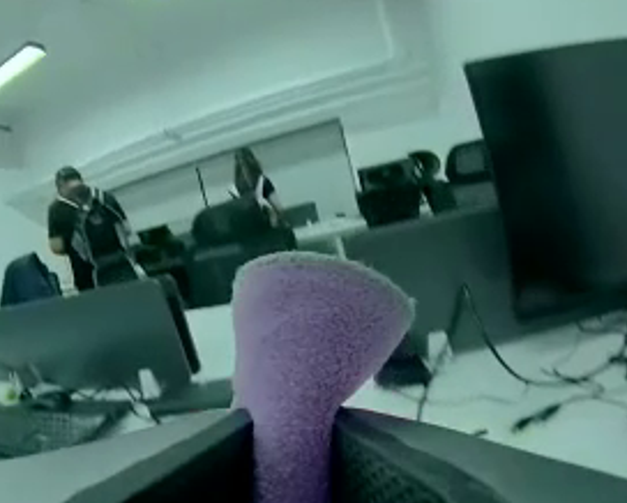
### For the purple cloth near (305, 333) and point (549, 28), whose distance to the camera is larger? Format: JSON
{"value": "point (549, 28)"}

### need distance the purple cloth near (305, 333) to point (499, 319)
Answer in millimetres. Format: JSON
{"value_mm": 582}

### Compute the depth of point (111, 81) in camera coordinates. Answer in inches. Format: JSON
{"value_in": 129.8}

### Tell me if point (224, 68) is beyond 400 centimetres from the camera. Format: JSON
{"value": false}

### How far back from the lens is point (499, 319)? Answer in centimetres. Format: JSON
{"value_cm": 57.1}

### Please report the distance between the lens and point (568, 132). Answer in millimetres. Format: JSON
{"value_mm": 404}

